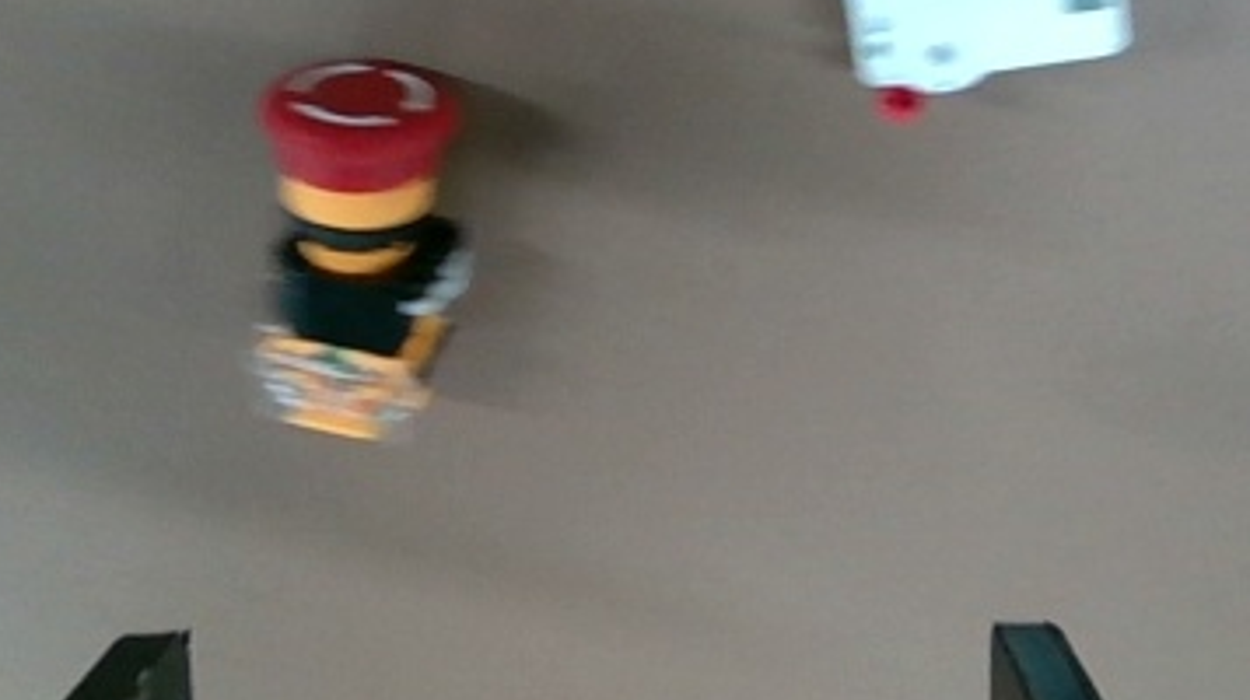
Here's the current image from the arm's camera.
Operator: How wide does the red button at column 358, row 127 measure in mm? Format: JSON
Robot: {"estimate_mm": 38}
